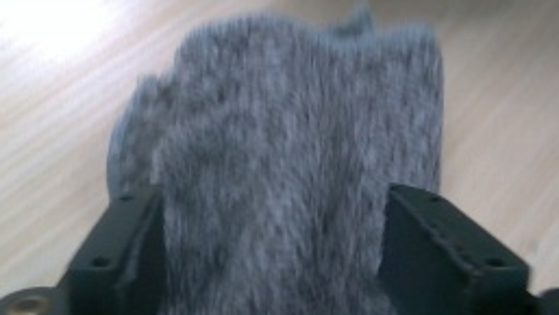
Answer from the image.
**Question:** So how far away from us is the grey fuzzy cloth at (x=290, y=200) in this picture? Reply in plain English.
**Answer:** In camera coordinates, the grey fuzzy cloth at (x=290, y=200) has a depth of 12.8cm.

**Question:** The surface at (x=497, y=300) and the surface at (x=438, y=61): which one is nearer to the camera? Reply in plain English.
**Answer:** Comparing how far the surface at (x=497, y=300) and the surface at (x=438, y=61) are from the camera, the nearer is the surface at (x=497, y=300).

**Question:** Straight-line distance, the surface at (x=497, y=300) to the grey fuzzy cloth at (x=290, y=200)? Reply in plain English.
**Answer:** The straight-line distance between the surface at (x=497, y=300) and the grey fuzzy cloth at (x=290, y=200) is 6.6cm.

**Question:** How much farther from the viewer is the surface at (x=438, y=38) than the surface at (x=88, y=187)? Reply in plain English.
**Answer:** The front-to-back separation from the surface at (x=88, y=187) back to the surface at (x=438, y=38) is 5.1cm.

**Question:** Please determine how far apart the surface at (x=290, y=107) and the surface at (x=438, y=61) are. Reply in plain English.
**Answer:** The actual distance between the surface at (x=290, y=107) and the surface at (x=438, y=61) is close to 6.9cm.

